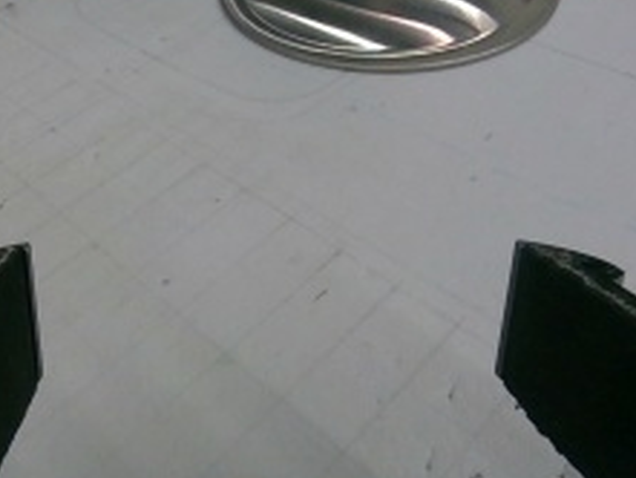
Judging from the image, how far is the spot at pixel (352, 257) from the spot at pixel (47, 257)? I need it in centimetres. Leave out the unit.
Answer:
9.2
Judging from the image, how far is the spot at pixel (223, 251) from the spot at pixel (530, 476)? I need it in centimetres. Leave out the unit.
Answer:
9.7
Judging from the image, how far is the spot at pixel (67, 208) from the spot at pixel (237, 171)? I need it in centimetres. Leave out the unit.
Answer:
5.8
Say the depth of the spot at pixel (530, 476). I need it in centimetres. Leave out the unit.
Answer:
14.7
What distance is the spot at pixel (67, 208) from the camera at? I need it in centimetres. Leave out the unit.
Answer:
19.5
Check which of the spot at pixel (223, 251) and the spot at pixel (240, 364) is farther from the camera.
Answer:
spot at pixel (223, 251)
For this image, is the spot at pixel (47, 257) less than 34cm away from the camera?
Answer:
Yes
